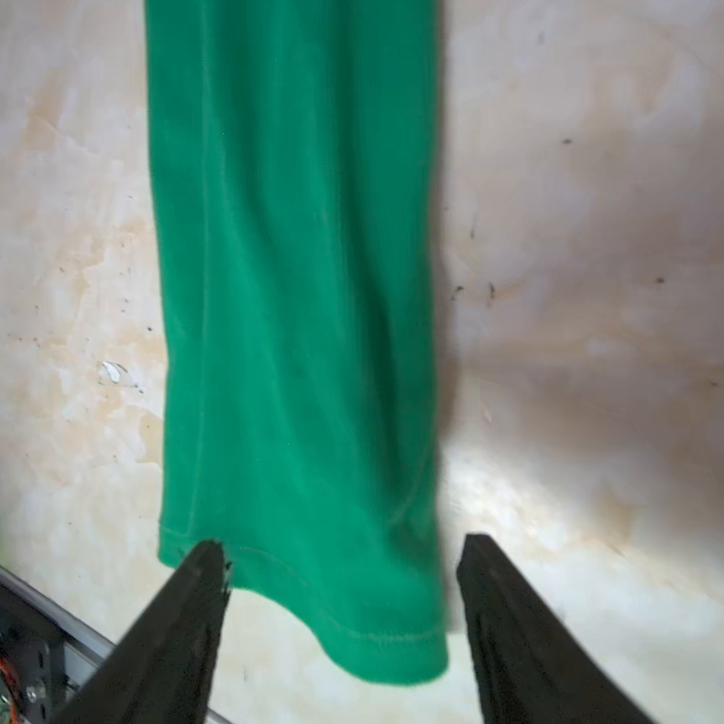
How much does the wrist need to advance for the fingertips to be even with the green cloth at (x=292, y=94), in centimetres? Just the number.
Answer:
10.4
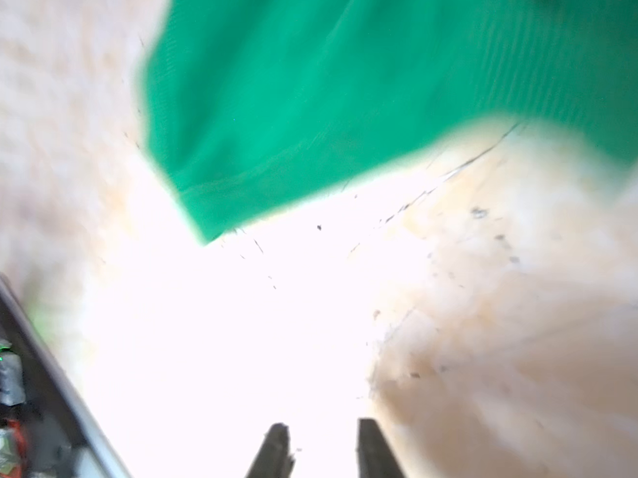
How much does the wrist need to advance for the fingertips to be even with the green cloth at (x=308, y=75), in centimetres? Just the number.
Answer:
9.3
